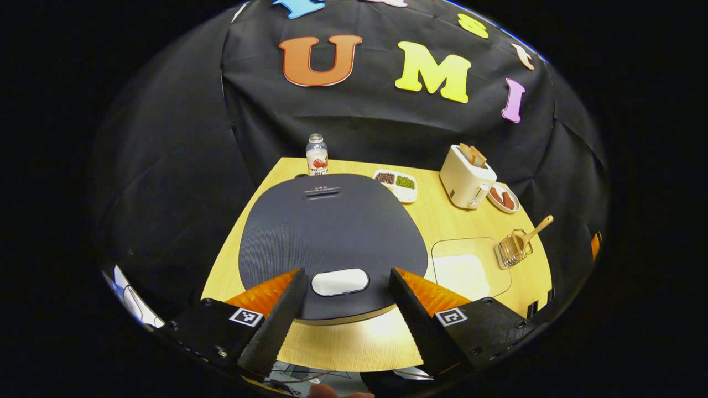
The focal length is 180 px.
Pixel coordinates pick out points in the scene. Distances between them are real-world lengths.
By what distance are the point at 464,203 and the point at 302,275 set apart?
1.715 ft

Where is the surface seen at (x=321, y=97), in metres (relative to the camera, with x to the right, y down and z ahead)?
(-0.118, -0.454, 0.557)

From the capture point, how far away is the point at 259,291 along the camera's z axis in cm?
9.7

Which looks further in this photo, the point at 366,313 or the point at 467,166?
the point at 467,166

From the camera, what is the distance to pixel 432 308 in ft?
0.260

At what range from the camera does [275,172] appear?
0.587 metres

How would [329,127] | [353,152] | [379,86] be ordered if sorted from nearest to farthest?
[379,86]
[329,127]
[353,152]

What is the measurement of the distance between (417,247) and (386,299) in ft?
0.241

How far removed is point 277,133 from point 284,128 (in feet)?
0.150

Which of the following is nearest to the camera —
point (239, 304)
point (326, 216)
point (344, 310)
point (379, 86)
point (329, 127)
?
point (239, 304)

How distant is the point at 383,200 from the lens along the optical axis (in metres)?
0.234

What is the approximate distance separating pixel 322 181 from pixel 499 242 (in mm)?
560

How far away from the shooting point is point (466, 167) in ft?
1.424

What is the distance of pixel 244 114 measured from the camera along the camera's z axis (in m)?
0.558

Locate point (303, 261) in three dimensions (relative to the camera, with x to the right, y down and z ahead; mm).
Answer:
(-49, 68, 163)

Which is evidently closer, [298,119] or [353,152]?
[298,119]

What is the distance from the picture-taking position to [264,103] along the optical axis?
534 millimetres

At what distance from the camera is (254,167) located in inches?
29.47

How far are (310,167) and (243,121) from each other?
465 mm

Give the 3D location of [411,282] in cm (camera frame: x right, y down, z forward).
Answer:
(4.5, 7.1, 11.8)

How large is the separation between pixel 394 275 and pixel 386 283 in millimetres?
22

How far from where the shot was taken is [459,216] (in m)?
0.472

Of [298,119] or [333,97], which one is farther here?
[298,119]
